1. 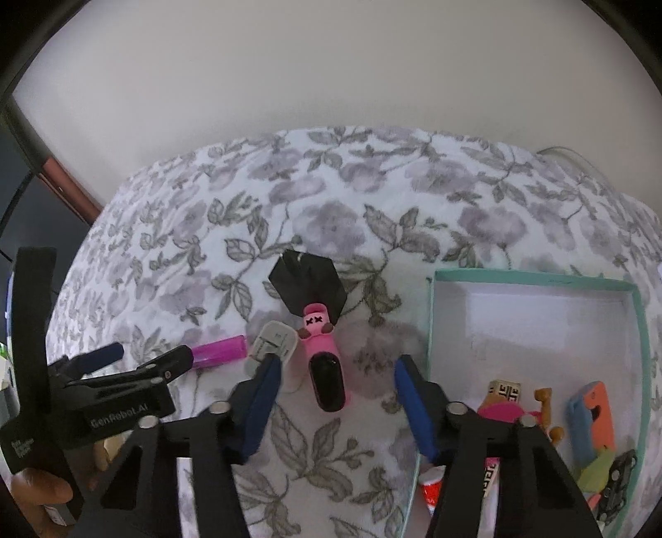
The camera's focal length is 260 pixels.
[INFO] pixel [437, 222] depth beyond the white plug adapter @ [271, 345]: 5.8 cm
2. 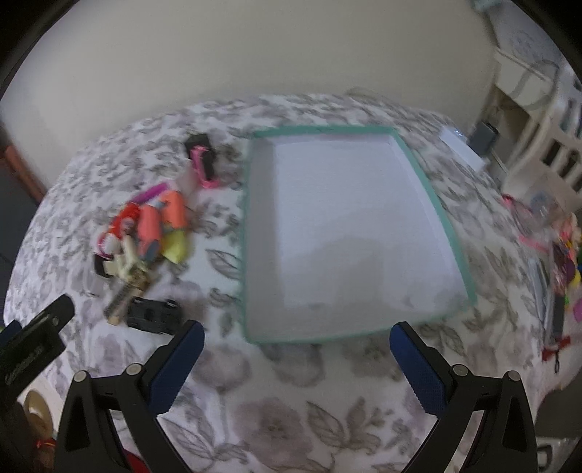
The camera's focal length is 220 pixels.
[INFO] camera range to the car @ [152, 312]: 18.7 cm
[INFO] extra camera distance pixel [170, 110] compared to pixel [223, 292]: 25.2 cm
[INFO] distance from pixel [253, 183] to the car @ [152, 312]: 20.4 cm
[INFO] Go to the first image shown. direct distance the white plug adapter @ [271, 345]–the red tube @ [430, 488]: 13.3 cm
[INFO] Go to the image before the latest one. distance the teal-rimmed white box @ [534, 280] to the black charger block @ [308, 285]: 16.8 cm
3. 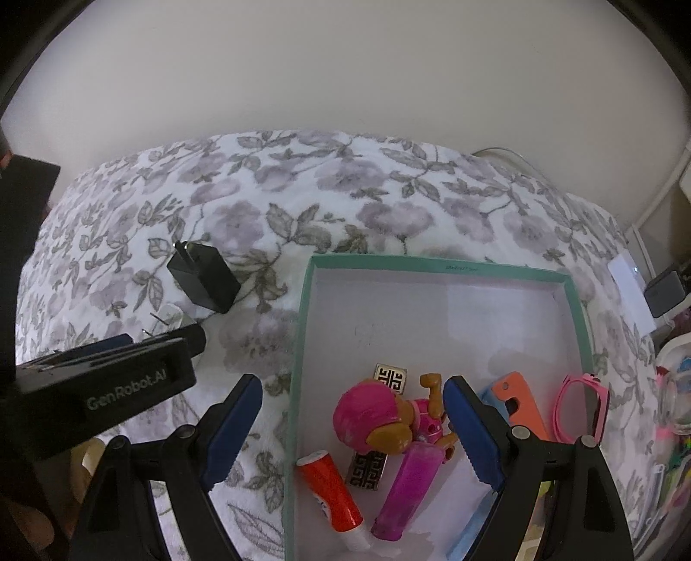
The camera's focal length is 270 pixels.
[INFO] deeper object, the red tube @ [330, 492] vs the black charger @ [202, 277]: the black charger
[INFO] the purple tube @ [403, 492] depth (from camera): 11.6 cm
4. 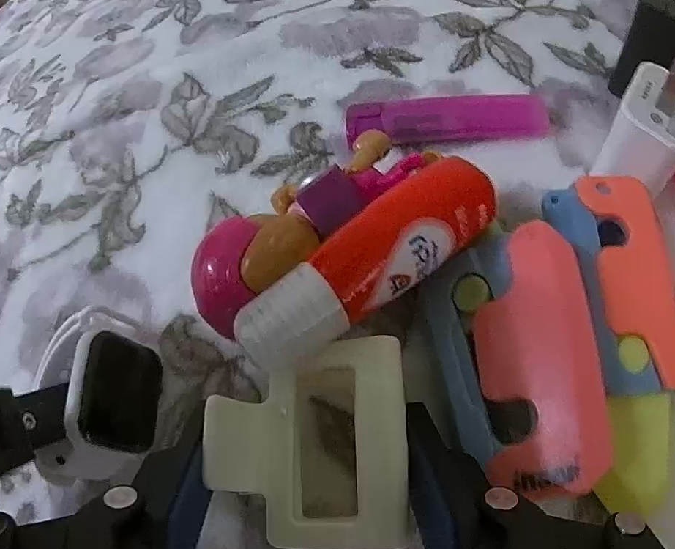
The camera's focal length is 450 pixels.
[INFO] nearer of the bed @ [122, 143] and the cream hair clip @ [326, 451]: the cream hair clip
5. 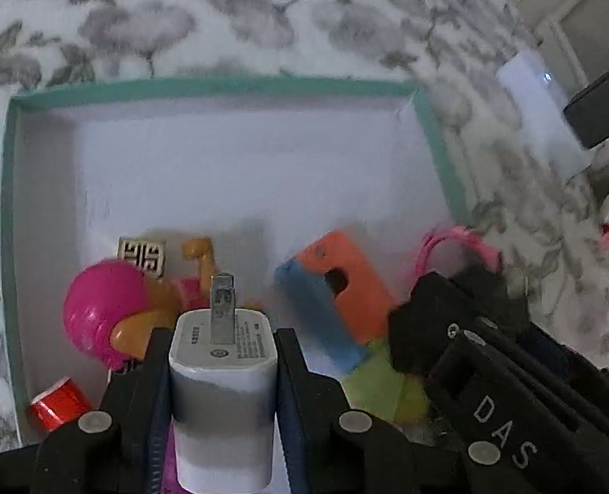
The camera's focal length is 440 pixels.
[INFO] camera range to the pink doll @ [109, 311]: 13.2 cm
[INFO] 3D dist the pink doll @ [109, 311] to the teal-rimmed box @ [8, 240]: 6.4 cm
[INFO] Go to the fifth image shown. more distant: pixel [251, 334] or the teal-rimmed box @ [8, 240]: the teal-rimmed box @ [8, 240]
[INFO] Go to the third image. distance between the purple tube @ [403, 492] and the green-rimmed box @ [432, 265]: 15.5 cm
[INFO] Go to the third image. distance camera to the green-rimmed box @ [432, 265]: 19.1 cm
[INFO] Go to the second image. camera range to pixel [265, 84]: 43.2 cm
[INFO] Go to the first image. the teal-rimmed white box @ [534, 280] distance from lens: 15.0 cm
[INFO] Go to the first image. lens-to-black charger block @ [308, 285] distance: 15.7 cm
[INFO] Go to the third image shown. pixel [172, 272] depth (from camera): 16.7 cm
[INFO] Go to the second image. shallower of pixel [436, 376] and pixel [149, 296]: pixel [436, 376]
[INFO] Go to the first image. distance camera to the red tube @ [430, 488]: 10.8 cm
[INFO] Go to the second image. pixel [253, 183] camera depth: 28.8 cm
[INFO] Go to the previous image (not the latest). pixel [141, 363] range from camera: 13.1 cm
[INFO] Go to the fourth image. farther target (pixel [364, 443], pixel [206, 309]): pixel [206, 309]
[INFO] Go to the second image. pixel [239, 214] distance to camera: 26.8 cm
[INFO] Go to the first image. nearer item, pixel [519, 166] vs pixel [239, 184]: pixel [519, 166]
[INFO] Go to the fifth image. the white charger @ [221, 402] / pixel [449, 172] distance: 19.6 cm
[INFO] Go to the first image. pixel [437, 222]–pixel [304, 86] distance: 29.1 cm
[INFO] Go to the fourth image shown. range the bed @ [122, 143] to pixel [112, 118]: 2.7 cm
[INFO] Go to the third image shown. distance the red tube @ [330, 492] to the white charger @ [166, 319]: 15.5 cm
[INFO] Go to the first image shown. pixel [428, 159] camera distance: 25.1 cm
